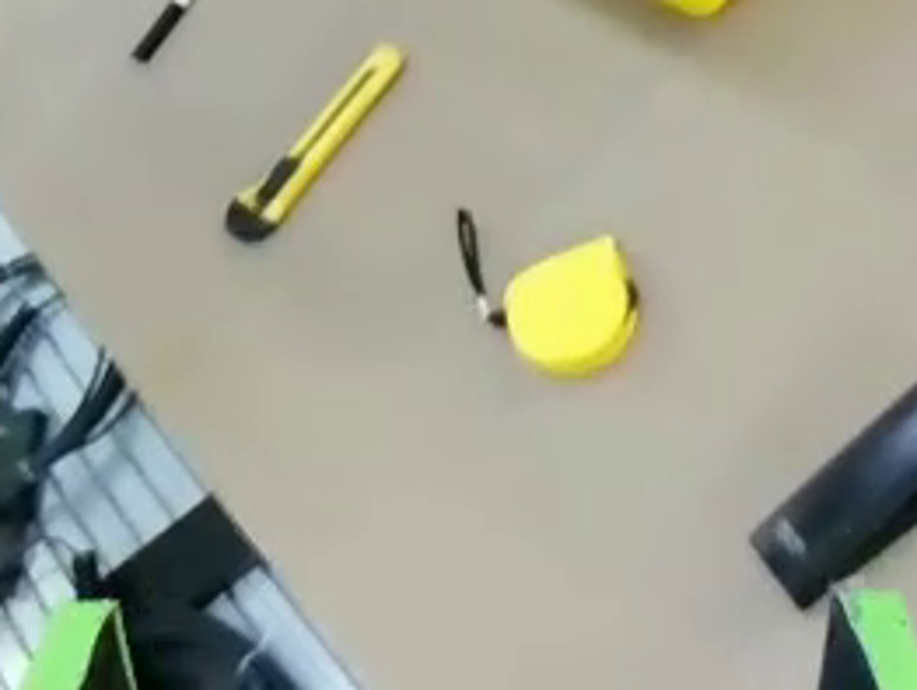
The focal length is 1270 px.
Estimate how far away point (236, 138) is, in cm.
78.1
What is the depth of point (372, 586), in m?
0.580
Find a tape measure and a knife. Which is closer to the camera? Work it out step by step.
Tape measure: pixel (565, 306), depth ~ 58.7 cm
Knife: pixel (313, 145), depth ~ 73.4 cm
Depths: 58.7 < 73.4
Answer: tape measure
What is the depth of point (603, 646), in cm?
51.8
